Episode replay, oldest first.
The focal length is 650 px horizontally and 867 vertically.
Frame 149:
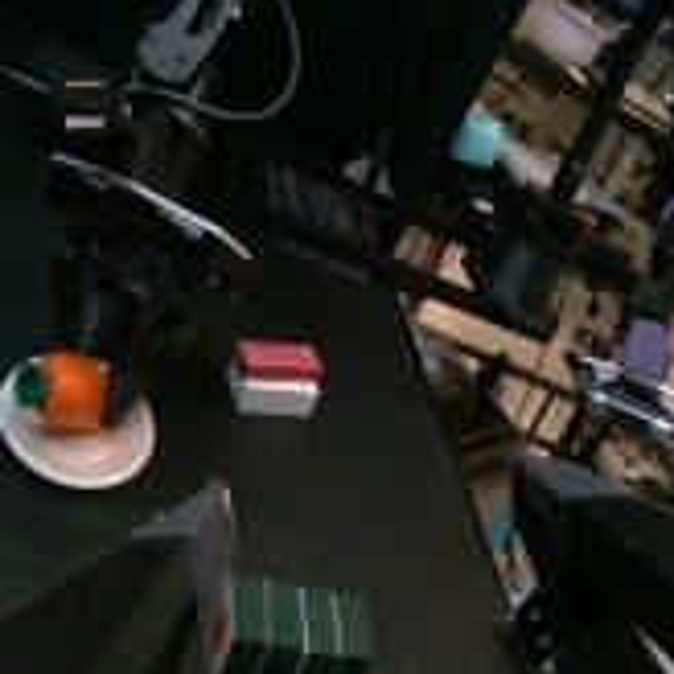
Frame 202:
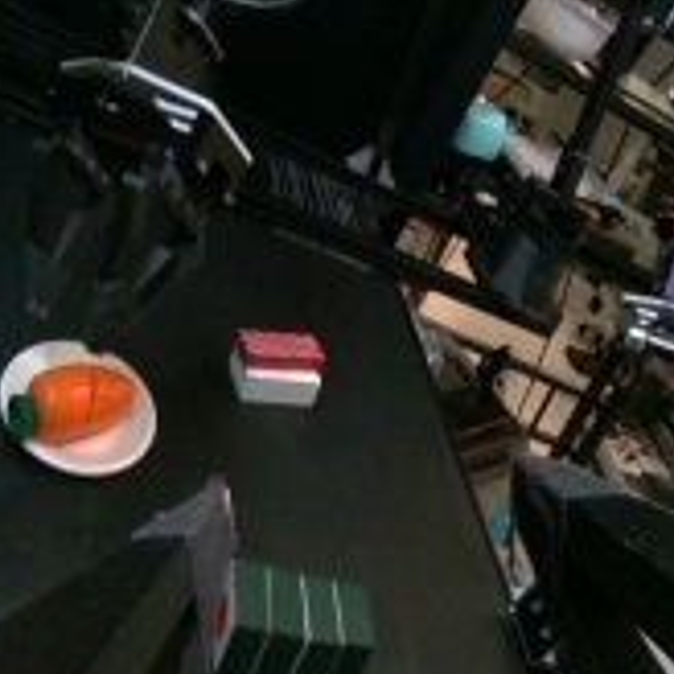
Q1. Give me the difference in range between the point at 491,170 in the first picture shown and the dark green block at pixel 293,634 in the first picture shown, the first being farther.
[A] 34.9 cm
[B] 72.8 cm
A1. [B] 72.8 cm

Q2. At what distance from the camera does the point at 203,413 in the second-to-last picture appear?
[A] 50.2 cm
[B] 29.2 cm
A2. [A] 50.2 cm

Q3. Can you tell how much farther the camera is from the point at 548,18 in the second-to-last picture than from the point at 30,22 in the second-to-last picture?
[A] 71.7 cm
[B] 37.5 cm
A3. [B] 37.5 cm

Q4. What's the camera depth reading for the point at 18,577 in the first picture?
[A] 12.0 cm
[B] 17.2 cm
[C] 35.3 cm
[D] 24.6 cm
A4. [C] 35.3 cm

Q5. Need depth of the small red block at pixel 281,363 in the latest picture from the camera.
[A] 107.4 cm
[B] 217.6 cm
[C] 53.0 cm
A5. [C] 53.0 cm

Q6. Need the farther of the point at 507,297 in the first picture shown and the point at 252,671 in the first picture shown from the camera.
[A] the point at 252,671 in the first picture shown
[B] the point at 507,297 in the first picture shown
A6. [B] the point at 507,297 in the first picture shown

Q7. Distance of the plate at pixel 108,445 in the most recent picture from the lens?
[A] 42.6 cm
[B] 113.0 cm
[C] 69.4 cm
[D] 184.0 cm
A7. [A] 42.6 cm

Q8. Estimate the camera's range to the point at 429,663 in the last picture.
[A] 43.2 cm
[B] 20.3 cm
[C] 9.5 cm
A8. [A] 43.2 cm

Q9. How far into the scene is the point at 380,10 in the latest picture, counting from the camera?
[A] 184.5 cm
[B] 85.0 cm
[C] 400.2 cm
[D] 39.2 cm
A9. [B] 85.0 cm

